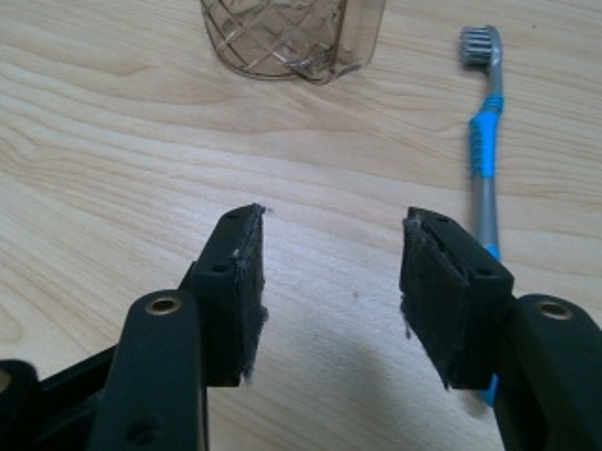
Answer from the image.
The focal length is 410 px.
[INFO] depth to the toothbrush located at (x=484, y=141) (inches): 6
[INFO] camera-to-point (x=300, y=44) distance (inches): 7
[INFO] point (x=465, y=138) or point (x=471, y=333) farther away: point (x=465, y=138)
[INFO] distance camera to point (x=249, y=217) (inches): 4
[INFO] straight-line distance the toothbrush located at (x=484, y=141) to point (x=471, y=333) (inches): 4
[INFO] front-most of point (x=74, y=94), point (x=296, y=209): point (x=296, y=209)
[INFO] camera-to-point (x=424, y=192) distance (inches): 6
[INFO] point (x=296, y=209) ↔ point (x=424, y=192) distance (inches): 2
